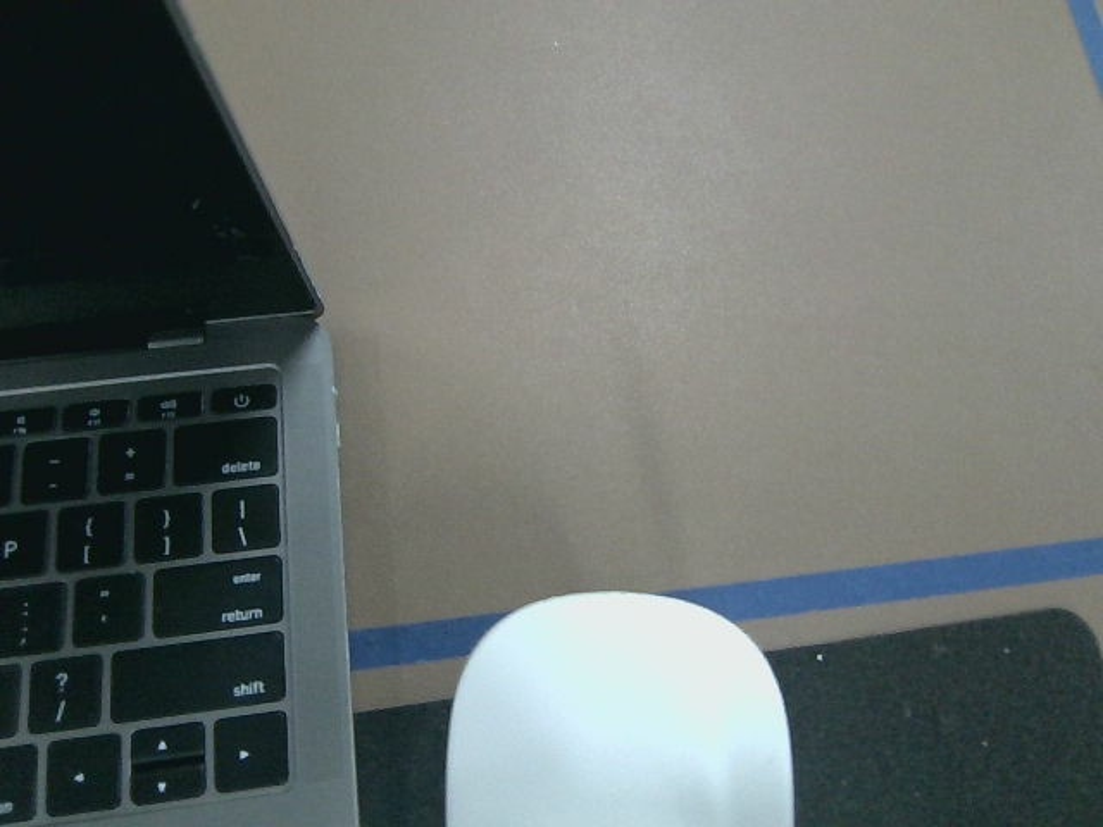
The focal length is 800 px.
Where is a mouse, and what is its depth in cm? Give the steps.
Location: (610, 707)
Edges: (452, 708), (783, 708)
Apparent span = 783 - 452 = 331 px
Real span ~ 6.2 cm
Distance = focal length * real span / apparent span = 800 * 6.2 / 331 = 15.0 cm
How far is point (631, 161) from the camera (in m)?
0.251
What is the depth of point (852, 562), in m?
0.219
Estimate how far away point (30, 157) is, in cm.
14.1
